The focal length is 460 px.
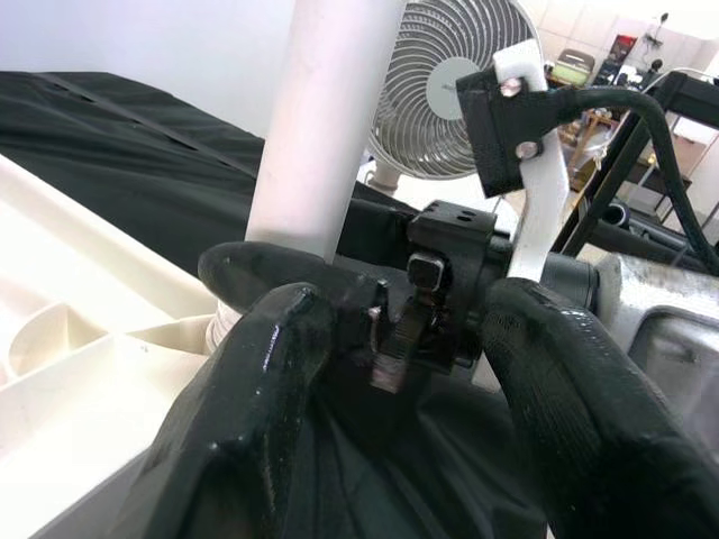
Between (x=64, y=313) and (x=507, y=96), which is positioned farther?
(x=64, y=313)

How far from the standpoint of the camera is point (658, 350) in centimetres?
12.2

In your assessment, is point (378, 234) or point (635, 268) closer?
point (635, 268)

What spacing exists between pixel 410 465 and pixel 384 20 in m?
0.188

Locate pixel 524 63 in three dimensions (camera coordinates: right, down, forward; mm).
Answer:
(45, -59, 128)

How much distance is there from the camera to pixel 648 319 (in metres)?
0.125

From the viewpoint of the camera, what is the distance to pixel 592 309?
0.139 m

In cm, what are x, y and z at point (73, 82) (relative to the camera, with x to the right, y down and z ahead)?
(-33.8, -21.8, 52.0)

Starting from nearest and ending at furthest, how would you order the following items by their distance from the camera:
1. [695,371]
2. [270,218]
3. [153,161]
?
[695,371] → [270,218] → [153,161]

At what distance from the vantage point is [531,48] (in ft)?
0.423

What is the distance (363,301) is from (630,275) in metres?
0.079

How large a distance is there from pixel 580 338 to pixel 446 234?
8.6 centimetres

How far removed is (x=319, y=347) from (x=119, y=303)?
169 mm

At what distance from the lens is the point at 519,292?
0.086m

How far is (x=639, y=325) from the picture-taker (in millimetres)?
125

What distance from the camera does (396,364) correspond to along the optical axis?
131mm

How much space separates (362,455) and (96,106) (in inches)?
19.37

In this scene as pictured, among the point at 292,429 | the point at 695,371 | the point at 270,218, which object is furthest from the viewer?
the point at 270,218

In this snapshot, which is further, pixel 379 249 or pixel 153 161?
pixel 153 161

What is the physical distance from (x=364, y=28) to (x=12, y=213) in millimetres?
223

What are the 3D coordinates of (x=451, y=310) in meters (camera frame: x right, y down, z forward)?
(0.029, 0.014, 0.153)

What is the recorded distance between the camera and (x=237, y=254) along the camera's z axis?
0.507 feet

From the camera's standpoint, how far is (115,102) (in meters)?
0.520
